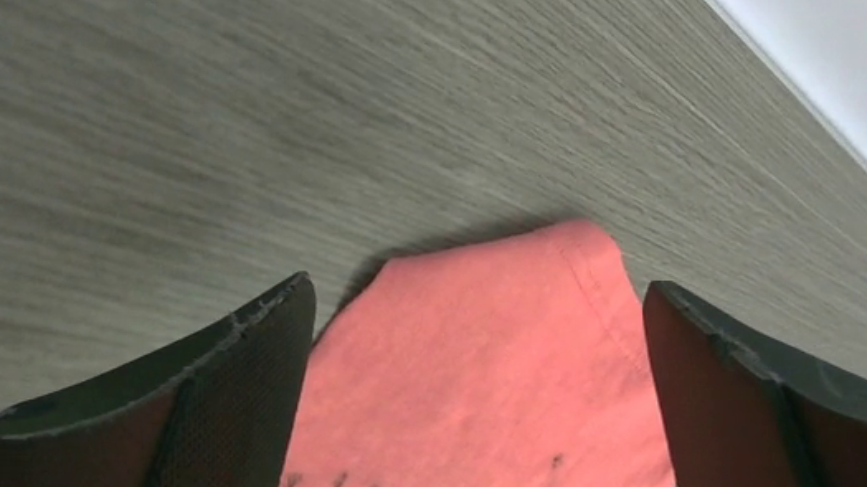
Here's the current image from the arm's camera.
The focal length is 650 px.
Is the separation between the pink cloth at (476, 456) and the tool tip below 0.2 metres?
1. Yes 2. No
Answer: 1. Yes
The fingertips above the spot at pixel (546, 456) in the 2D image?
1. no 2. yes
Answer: 2. yes
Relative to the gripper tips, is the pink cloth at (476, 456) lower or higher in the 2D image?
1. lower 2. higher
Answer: 1. lower
